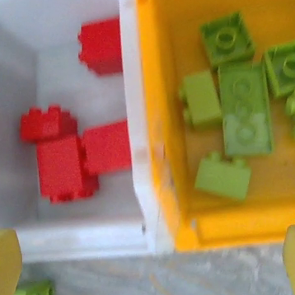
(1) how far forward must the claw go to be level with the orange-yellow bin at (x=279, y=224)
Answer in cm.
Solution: 6.5 centimetres
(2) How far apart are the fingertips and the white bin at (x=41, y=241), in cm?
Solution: 13.6 centimetres
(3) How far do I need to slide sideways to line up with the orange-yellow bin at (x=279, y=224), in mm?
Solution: 71 millimetres to the right
